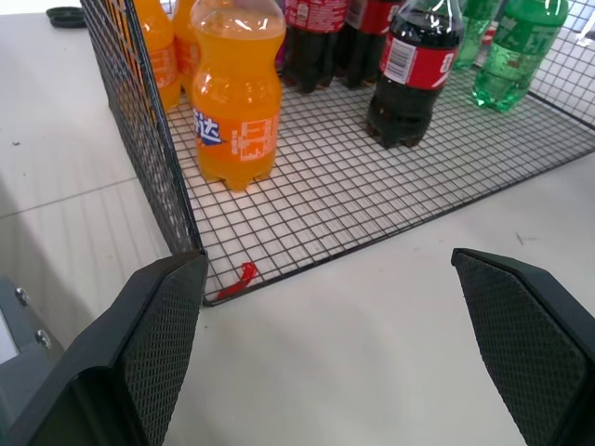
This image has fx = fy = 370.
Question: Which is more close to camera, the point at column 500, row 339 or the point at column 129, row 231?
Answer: the point at column 500, row 339

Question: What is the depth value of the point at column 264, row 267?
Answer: 0.240 meters

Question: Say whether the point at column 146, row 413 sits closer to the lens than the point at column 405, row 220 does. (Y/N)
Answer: Y

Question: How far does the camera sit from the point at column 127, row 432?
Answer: 0.063 meters

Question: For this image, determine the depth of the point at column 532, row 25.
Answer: 0.360 meters

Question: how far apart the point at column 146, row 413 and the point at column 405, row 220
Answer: 0.248 meters

